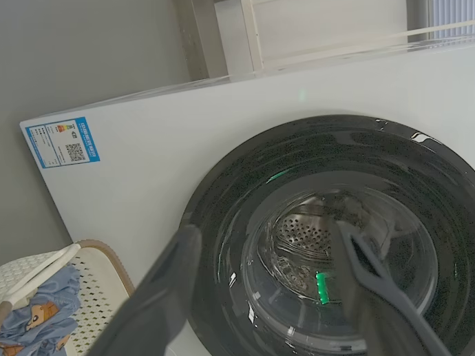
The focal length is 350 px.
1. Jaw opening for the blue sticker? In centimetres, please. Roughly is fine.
around 6 cm
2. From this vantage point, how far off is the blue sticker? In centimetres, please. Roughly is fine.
around 48 cm
